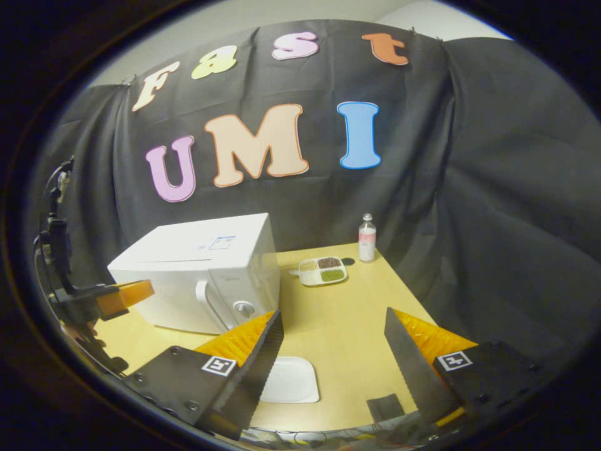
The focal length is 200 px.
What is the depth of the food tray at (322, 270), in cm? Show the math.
Physical size ~ 16.0 cm
Edge pixels: (298, 274), (345, 268)
Size in pixels = sqrt((345 - 298)**2 + (274 - 268)**2) = 47 px
Depth = focal length * physical size / size in pixels = 200 * 16.0 / 47 = 68.1 cm
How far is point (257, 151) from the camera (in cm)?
62.7
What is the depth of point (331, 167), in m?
0.70
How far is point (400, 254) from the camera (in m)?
0.91
